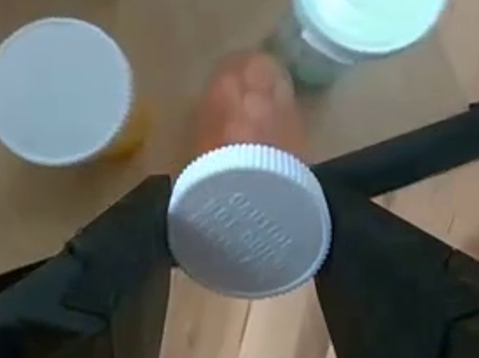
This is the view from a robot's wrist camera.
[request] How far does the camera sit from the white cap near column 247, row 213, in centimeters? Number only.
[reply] 8.4
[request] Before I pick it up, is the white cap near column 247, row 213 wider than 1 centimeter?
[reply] yes
